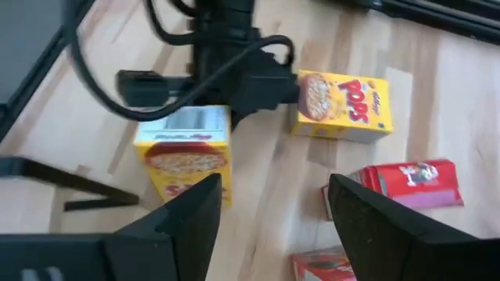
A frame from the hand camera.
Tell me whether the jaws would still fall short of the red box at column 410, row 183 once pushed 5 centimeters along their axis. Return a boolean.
True
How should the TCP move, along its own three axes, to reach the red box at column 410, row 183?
Right: 11.1 centimeters, then down: 4.3 centimeters, then forward: 7.4 centimeters.
